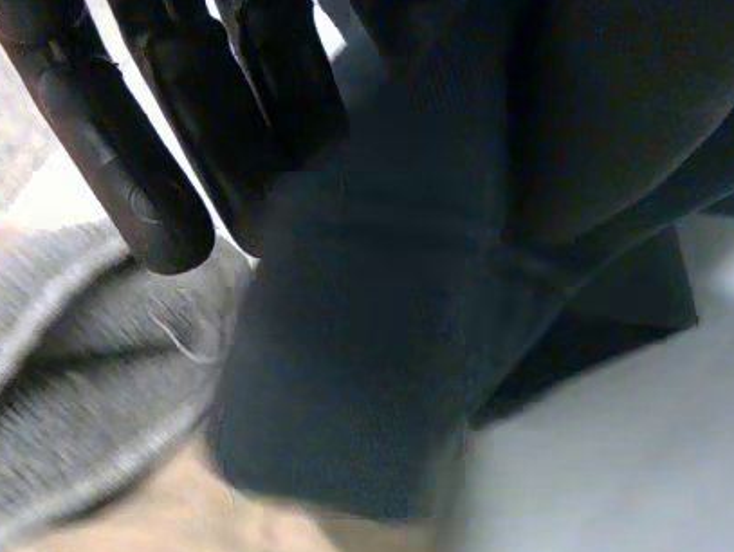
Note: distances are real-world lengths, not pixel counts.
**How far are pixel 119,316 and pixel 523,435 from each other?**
0.131 meters

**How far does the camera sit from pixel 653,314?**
0.227 meters

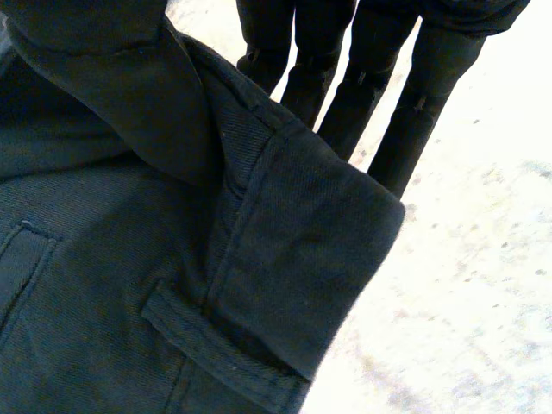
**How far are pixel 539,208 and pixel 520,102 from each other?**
0.168 meters

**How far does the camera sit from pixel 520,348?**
0.493 meters

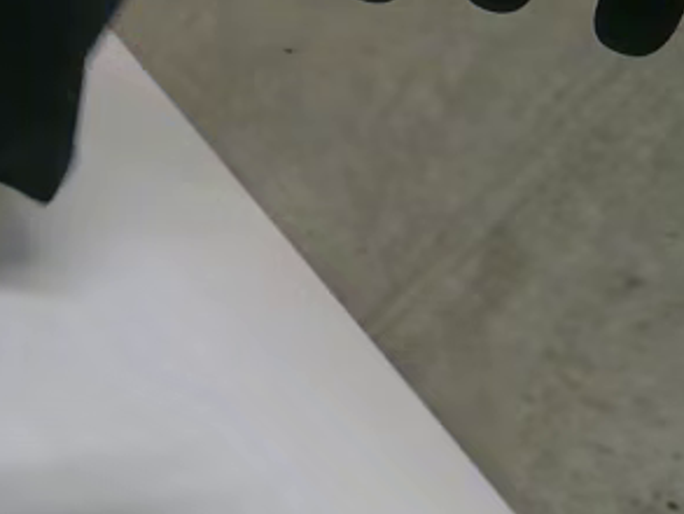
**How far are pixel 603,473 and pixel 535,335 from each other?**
0.095 meters

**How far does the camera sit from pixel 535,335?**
0.615 meters

